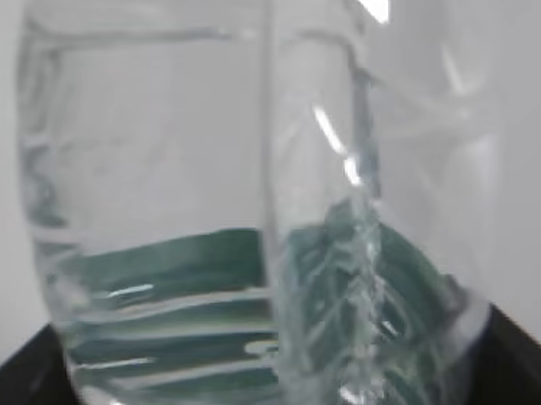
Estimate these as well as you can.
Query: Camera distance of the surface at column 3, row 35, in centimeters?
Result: 26.4 cm
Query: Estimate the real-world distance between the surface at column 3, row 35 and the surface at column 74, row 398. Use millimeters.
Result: 201 mm
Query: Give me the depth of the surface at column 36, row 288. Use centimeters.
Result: 28.2 cm
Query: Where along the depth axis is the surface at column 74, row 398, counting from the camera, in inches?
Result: 3.9 in
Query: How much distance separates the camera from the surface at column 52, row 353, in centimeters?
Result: 9.6 cm
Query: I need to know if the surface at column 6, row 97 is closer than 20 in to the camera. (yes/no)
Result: Yes
